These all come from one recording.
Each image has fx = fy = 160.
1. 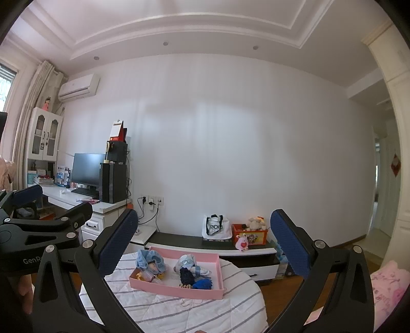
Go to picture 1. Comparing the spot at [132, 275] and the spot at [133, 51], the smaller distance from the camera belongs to the spot at [132, 275].
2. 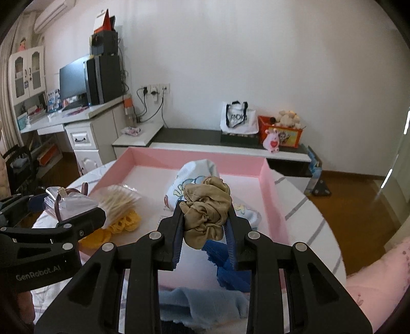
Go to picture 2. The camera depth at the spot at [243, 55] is 3 ft.
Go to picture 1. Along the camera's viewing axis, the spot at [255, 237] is 4 ft out.
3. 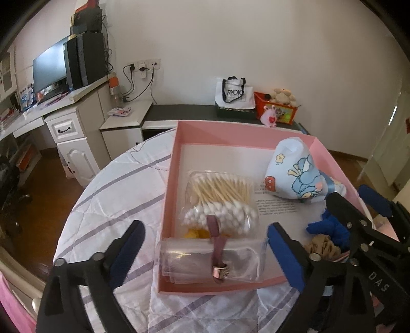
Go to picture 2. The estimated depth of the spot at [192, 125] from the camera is 5 ft.
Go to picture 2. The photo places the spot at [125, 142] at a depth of 3 ft.
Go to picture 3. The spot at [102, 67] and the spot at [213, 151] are 5 ft apart.
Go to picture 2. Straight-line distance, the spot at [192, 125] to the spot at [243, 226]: 5 ft.
